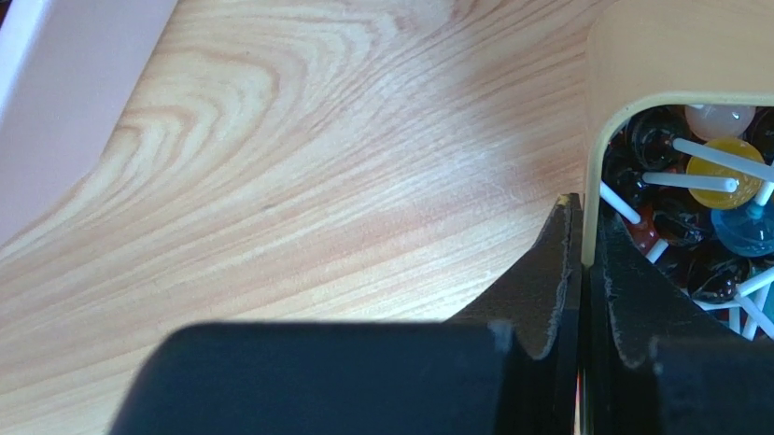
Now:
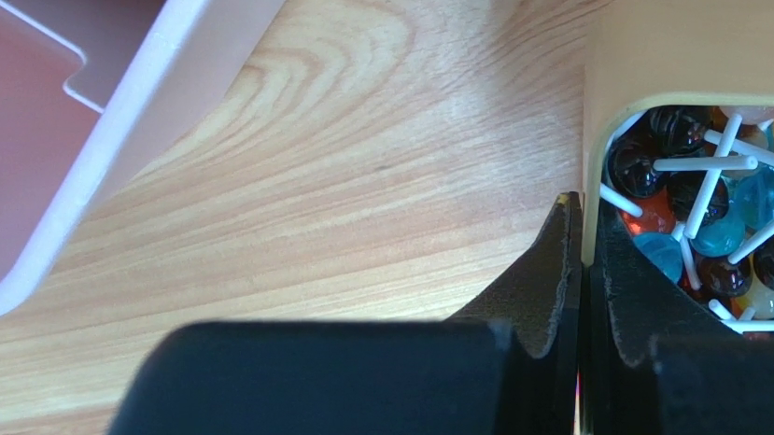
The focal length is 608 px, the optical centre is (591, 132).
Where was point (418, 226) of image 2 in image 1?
[311, 257]
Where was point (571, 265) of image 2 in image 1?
on the gripper
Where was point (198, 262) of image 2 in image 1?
[102, 317]
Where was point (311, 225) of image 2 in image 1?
[208, 268]
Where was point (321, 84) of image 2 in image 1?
[197, 136]
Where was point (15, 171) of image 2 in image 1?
out of view
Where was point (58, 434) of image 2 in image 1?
out of view
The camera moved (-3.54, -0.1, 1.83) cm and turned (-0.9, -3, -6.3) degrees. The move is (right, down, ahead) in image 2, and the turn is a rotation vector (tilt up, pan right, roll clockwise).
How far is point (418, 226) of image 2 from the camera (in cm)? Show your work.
Match in image 1: (311, 257)
Lens distortion: small
With the camera's turn undone = (311, 257) rotated by (0.9, 3, 6.3) degrees = (338, 215)
Shift in x = 338 - 418 = -80 px
Pixels from centre = 338 - 591 = -253 px
Depth = (focal length * move right - pixels from centre * move ahead) / shift = (608 * (-3.54) - (-253) * 1.83) / (-80) = (-2152.32 - (-462.99)) / (-80) = -1689.33 / (-80) = 21.1 cm
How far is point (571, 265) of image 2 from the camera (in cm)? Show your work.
Match in image 1: it moves with the camera, so can't triangulate
Depth ≈ 9.8 cm
